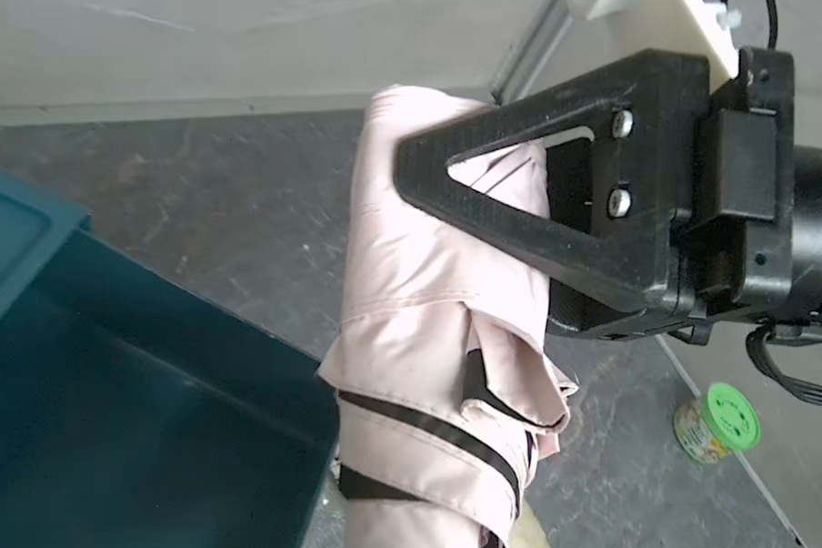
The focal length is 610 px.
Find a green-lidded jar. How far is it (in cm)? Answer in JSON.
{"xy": [715, 421], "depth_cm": 62.0}
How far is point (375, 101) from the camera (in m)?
0.17
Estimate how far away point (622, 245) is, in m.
0.16
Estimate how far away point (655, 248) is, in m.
0.15
